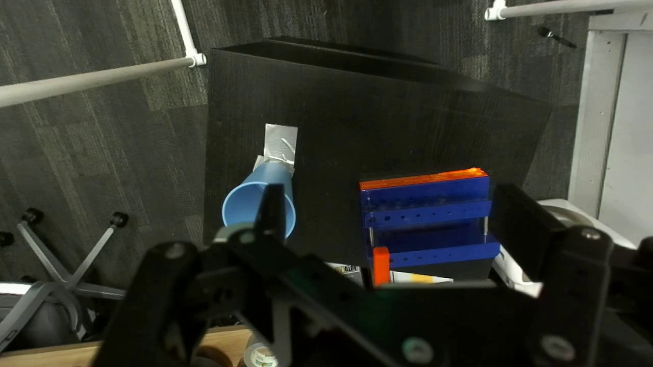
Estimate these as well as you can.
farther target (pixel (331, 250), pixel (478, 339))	Pixel (331, 250)
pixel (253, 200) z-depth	52.1 centimetres
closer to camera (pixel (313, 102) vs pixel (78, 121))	Pixel (313, 102)
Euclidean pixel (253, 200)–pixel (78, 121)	143.1 centimetres
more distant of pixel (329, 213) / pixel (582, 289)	Pixel (329, 213)
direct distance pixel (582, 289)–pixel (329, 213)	54.6 centimetres
